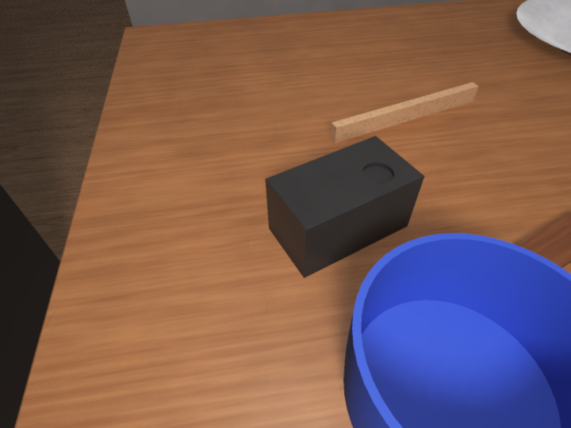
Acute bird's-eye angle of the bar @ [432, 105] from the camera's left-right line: 24°
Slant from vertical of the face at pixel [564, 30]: 90°
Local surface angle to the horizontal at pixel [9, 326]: 90°
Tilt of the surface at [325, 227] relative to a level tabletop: 90°
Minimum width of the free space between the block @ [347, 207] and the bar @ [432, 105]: 6cm
